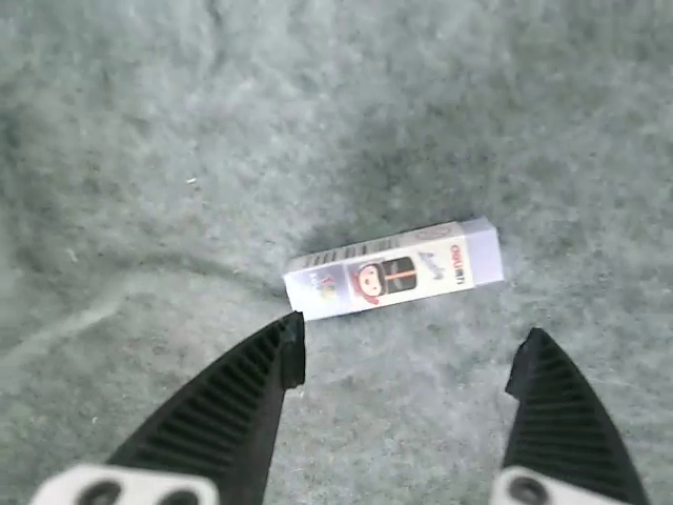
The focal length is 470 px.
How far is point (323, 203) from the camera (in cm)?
14.7
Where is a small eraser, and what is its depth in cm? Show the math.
Location: (445, 258)
Opposite edges: (287, 290), (498, 247)
Size in the image = √((498 - 287)² + (290 - 247)²) = 215 px
Real size ≈ 6.5 cm
Distance = focal length × real size / size in the image = 470 × 6.5 / 215 = 14.2 cm
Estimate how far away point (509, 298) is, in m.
0.154
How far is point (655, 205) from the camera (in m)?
0.141
